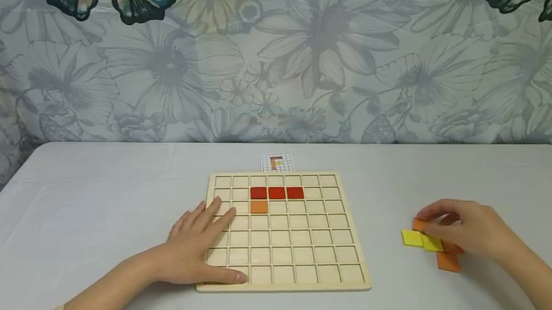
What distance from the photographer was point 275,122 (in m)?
0.681

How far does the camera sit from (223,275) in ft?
1.515

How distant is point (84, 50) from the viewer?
1.725 feet

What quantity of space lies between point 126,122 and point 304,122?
0.333 m

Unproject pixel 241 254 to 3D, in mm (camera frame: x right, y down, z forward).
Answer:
(-48, 151, 505)

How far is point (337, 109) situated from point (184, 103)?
0.921 feet

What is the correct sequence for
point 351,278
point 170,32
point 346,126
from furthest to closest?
point 346,126 → point 170,32 → point 351,278

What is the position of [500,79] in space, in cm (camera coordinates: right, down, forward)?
(37.4, -14.2, 60.9)

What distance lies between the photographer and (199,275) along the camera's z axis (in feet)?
1.478

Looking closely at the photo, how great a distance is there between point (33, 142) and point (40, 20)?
12.19 inches

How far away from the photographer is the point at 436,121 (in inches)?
26.48

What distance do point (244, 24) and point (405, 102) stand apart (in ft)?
1.036

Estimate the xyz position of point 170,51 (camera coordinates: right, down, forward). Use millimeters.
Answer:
(-173, -188, 564)

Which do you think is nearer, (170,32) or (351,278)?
(351,278)

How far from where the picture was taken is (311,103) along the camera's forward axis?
2.055 feet

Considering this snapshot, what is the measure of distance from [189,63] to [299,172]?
11.01 inches

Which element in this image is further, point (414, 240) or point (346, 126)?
point (346, 126)

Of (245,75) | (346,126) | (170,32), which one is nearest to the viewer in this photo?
(170,32)

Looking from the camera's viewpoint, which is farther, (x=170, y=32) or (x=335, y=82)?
(x=335, y=82)

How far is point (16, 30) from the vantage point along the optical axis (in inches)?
19.38

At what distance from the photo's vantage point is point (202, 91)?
61.5cm

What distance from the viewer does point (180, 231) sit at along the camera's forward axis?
0.515 metres

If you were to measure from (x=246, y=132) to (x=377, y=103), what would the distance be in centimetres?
24.8
